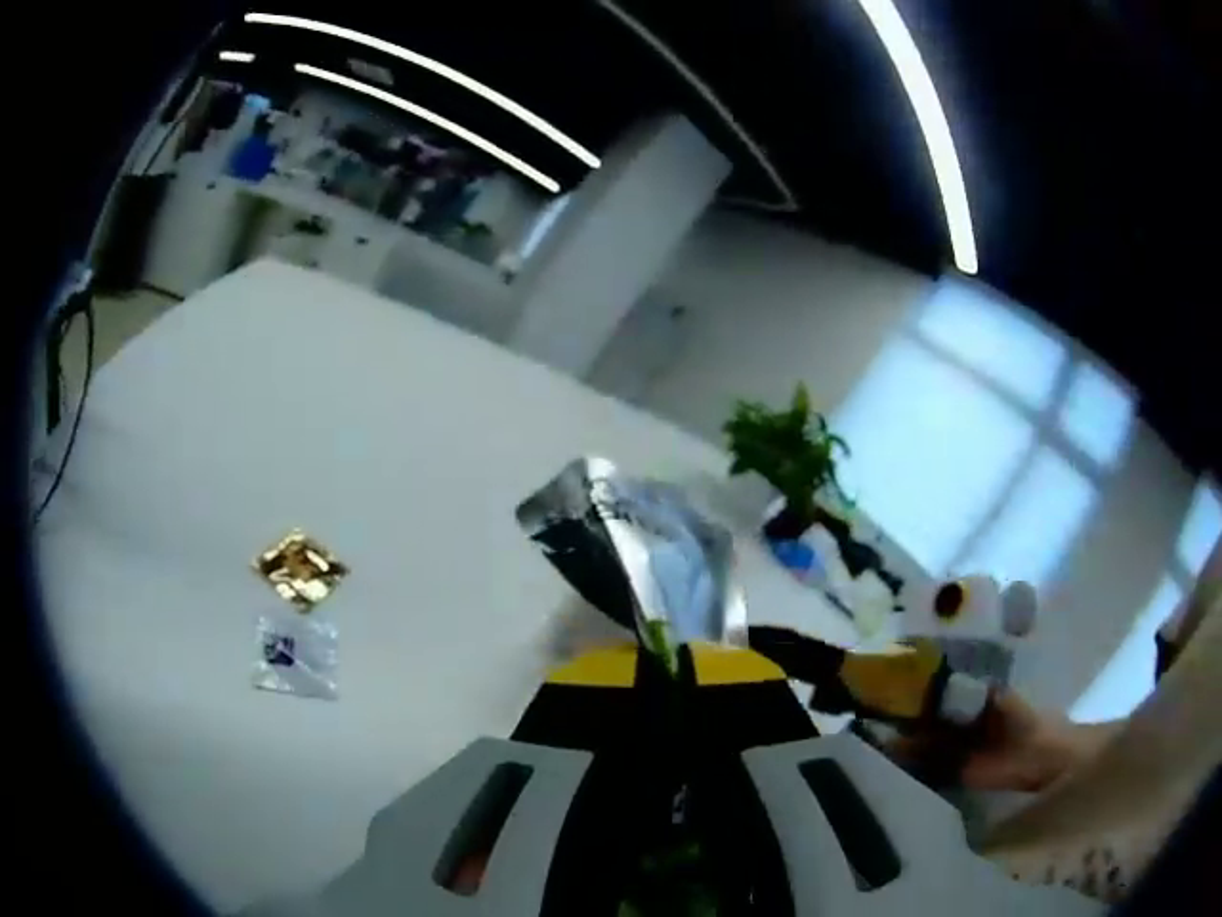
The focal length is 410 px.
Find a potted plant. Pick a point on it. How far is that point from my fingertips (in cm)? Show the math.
Where the fingertips would meet: at (641, 626), depth ≈ 12.4 cm
Potted plant: at (791, 447), depth ≈ 102.2 cm
Forward = object depth − fingertip depth = 102.2 − 12.4 = 89.8 cm
Right of the fingertips ≈ 37.5 cm
Down from the fingertips ≈ -10.9 cm
Distance = √(forward² + right² + down²) = √(89.8² + 37.5² + (-10.9)²) = 97.9 cm
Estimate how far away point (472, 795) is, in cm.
4.3
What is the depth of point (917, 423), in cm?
192.5
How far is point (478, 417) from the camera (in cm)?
62.1
